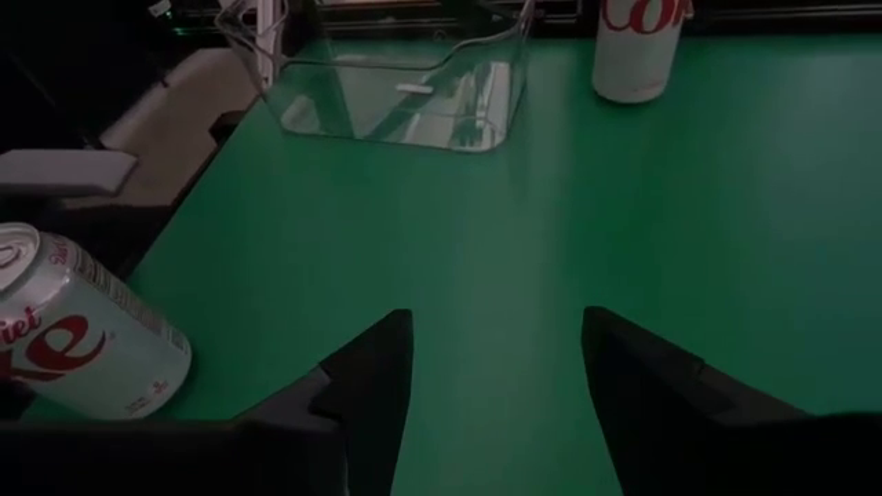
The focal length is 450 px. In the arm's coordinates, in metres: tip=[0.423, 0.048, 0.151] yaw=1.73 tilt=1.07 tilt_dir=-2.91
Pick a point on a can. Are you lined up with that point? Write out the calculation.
Can: pixel (93, 349)
Going straight down, the gripper lands at: (508, 486)
Error right in the picture ~ -0.204 m
Error up in the picture ~ 0.051 m
Picture right, in the arm's axes = (cos(yaw), sin(yaw)) = (cos(1.73), sin(1.73)) = (-0.159, 0.987)
Picture up, in the arm's axes = (-sin(yaw), cos(yaw)) = (-0.987, -0.159)
Move = error right * picture right + error up * picture up = -0.204 * (-0.159, 0.987) + 0.051 * (-0.987, -0.159) = (-0.018, -0.209) m
New position = tip + move = (0.423, 0.048) + (-0.018, -0.209) = (0.405, -0.161) m
Length of the move = sqrt((-0.018)**2 + (-0.209)**2) = 0.210 m
Lined up (within 0.02 m)? 0.210 >= 0.02, so no
